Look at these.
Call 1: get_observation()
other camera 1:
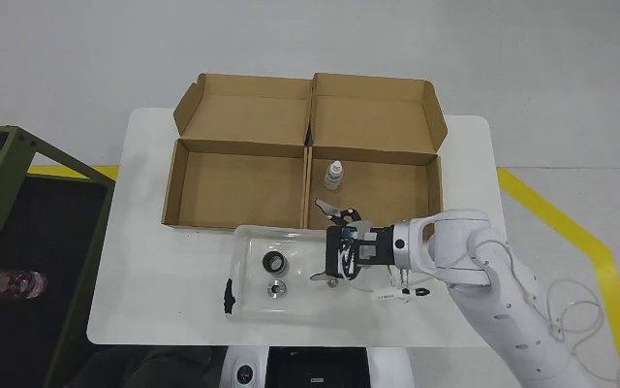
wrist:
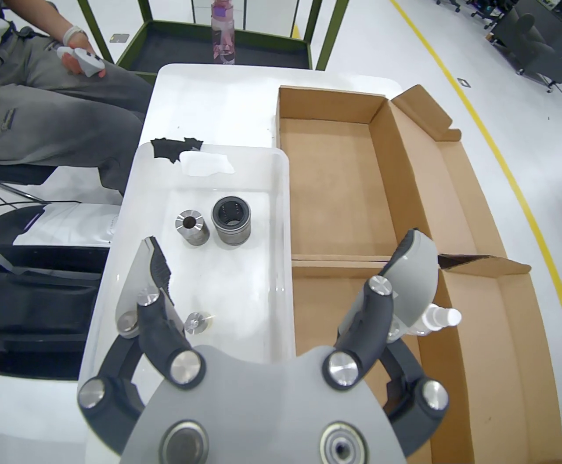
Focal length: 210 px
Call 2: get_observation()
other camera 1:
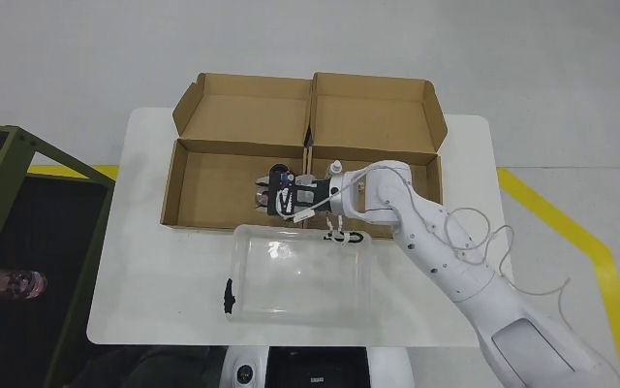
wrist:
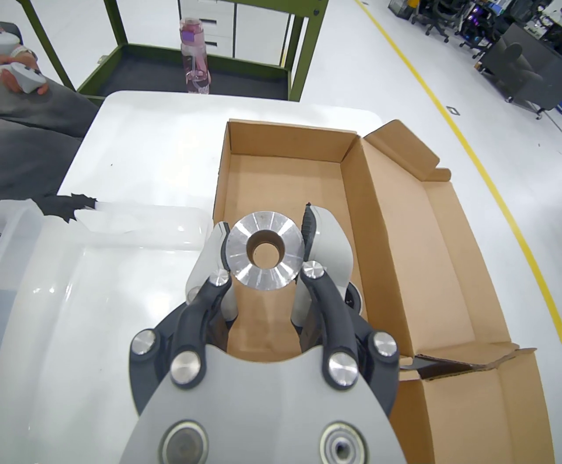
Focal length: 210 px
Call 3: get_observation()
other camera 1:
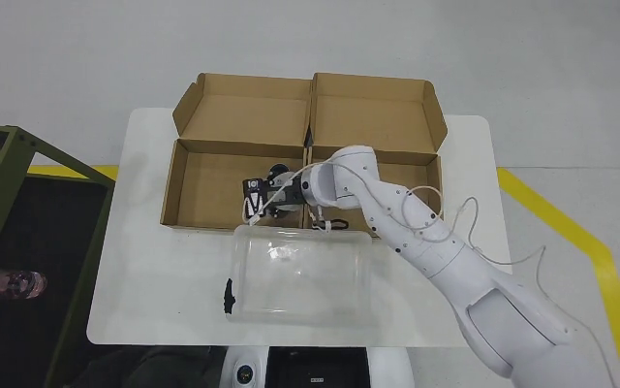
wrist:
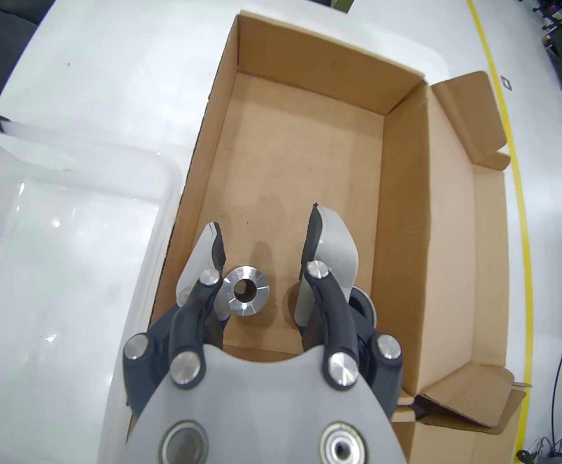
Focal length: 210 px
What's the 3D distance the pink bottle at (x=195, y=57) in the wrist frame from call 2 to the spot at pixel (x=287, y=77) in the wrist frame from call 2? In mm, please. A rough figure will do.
345

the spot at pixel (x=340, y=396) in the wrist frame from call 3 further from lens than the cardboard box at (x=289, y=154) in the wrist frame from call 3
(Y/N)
N

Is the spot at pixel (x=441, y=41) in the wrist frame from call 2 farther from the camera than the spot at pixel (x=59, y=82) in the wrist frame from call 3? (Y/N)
Y

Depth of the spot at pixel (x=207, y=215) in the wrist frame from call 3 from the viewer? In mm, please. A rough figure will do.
220

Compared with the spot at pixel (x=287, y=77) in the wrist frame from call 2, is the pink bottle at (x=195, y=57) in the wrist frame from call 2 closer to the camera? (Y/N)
Y

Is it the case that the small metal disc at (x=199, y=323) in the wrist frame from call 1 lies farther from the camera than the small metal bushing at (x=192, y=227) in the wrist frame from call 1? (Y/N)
N

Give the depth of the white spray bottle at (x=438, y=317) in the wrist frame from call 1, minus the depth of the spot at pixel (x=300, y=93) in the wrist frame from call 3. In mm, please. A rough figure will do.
-75

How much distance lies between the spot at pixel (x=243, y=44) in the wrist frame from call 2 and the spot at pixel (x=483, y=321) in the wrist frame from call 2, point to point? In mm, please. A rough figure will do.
2008

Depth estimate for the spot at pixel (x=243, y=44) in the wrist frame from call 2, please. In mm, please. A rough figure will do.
1511

